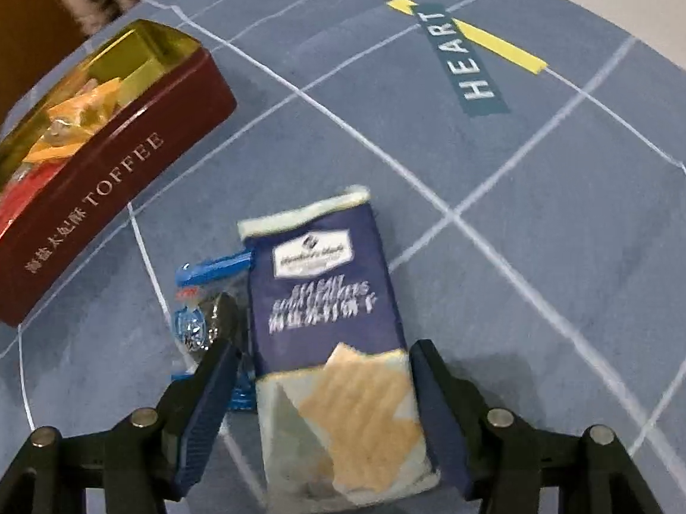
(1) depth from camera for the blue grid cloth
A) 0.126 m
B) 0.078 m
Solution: A)
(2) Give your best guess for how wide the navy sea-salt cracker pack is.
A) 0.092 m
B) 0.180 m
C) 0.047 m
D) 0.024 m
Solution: C)
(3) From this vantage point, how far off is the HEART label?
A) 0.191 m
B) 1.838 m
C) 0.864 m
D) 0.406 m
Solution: A)
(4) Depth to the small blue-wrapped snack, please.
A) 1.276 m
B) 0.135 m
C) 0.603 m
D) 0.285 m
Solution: B)
